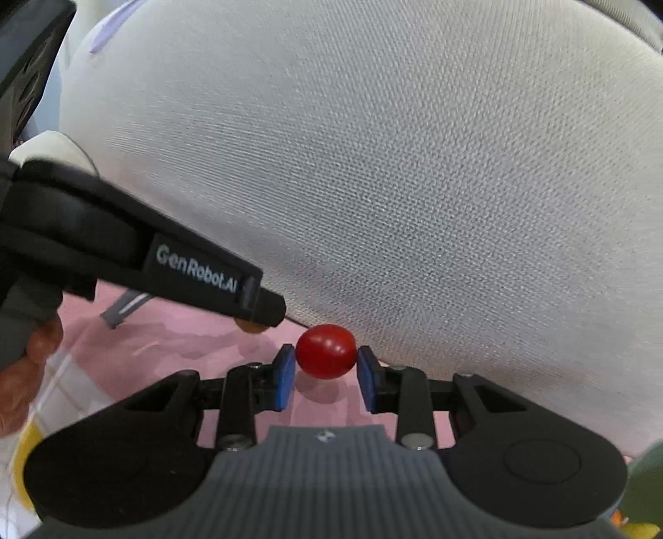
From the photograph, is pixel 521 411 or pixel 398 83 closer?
pixel 521 411

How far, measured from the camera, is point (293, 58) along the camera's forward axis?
0.403 ft

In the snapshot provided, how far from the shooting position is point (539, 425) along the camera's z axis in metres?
0.054

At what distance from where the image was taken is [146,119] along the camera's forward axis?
175mm

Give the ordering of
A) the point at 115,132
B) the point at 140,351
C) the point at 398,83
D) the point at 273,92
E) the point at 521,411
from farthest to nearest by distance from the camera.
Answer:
the point at 115,132
the point at 140,351
the point at 273,92
the point at 398,83
the point at 521,411

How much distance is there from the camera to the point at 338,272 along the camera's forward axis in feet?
0.510

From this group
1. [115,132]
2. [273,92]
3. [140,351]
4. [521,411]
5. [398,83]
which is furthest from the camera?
[115,132]

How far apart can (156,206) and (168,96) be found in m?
0.083

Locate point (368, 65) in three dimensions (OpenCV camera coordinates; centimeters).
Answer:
(1.5, -9.4, 11.2)

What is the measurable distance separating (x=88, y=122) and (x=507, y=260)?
381mm

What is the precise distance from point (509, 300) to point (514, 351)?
0.029 metres

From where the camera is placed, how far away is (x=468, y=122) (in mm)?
106

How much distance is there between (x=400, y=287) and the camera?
0.145 metres

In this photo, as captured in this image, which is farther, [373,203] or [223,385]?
[373,203]

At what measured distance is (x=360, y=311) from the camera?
6.28 inches

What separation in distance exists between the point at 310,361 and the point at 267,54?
5.99 inches

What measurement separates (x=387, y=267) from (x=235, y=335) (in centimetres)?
11.2

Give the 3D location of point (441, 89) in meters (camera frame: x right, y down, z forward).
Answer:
(0.044, -0.079, 0.105)

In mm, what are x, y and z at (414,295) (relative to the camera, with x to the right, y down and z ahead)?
(38, 7, 143)

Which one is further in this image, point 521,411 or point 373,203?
point 373,203

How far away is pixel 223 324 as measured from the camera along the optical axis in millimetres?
202

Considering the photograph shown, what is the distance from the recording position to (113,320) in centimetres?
18.1

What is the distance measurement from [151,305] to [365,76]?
7.98 inches
